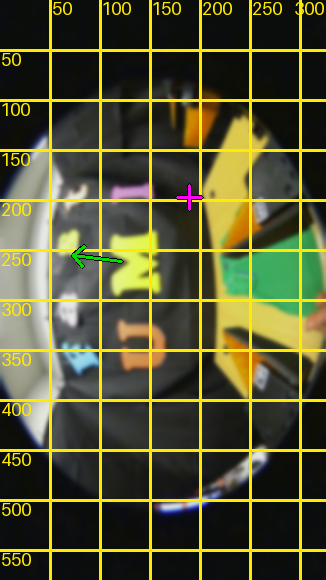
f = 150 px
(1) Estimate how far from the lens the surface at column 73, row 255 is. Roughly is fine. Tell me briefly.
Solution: Somewhere near 30in.
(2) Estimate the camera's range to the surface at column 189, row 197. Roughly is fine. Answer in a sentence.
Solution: It's roughly 32in from the lens.
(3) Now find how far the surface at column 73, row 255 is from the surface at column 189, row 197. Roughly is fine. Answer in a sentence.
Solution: The distance is about 38in.
